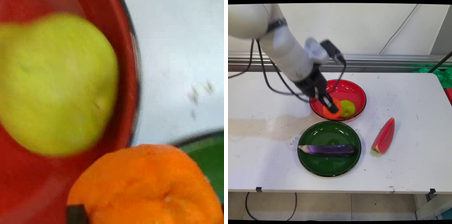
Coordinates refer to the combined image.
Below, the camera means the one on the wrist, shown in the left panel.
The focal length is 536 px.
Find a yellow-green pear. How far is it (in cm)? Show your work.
Position in the image: (46, 82)
Edges: (36, 19), (62, 156)
Size in pixels = √((62 - 36)² + (156 - 19)²) = 139 px
True size ≈ 7.9 cm
Distance = focal length × true size / size in pixels = 536 × 7.9 / 139 = 30.5 cm
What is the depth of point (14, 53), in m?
0.288
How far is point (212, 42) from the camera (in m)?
0.353
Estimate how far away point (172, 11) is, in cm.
35.7
